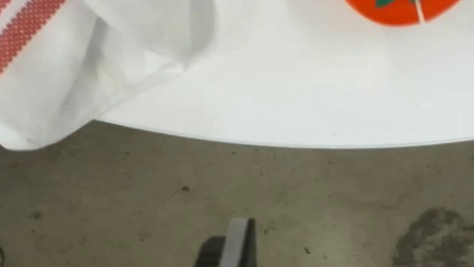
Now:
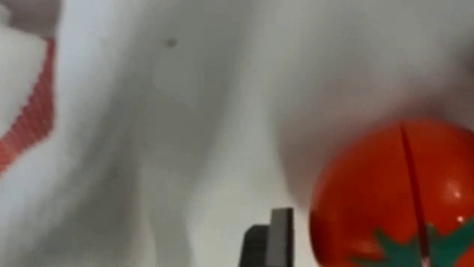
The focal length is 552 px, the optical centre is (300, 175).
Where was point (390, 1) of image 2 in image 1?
out of view
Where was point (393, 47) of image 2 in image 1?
out of view
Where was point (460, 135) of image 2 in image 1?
out of view
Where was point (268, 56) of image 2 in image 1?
out of view
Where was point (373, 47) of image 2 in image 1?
out of view
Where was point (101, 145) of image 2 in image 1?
out of view
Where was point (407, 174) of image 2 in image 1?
out of view
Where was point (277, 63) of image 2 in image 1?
out of view
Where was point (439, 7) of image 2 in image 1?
out of view
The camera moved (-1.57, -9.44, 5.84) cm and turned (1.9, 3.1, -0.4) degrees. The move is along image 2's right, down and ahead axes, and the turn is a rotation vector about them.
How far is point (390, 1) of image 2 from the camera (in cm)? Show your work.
Same point in image 1: out of view, so can't triangulate
Depth ≈ 14.8 cm
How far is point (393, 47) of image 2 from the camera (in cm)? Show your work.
Same point in image 1: out of view, so can't triangulate
Depth ≈ 15.5 cm
